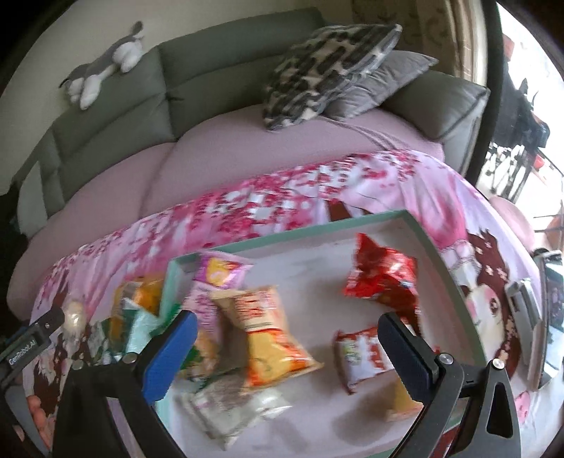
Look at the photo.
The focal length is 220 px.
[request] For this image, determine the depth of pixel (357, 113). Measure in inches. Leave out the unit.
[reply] 17.7
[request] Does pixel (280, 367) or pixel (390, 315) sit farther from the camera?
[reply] pixel (280, 367)
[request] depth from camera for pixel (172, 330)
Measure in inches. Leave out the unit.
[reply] 3.4
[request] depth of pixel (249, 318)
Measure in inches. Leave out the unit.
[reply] 6.3
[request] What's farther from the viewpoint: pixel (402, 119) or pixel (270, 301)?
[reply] pixel (402, 119)
